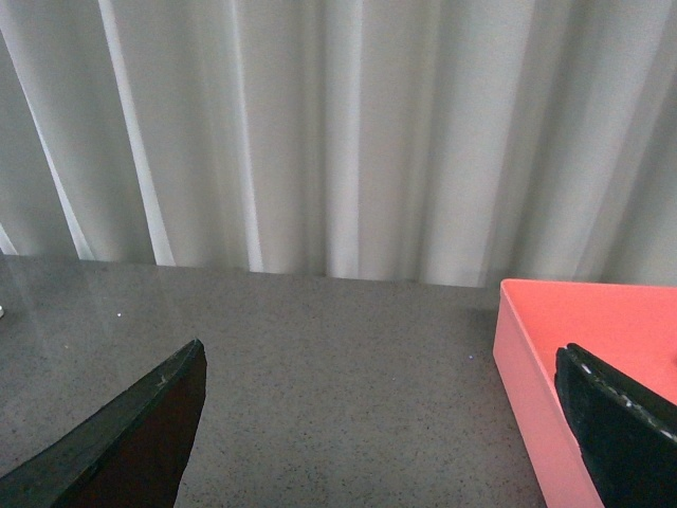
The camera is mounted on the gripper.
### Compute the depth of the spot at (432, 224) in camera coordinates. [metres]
0.650m

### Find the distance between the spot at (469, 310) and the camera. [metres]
0.609m

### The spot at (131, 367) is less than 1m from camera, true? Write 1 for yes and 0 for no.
1

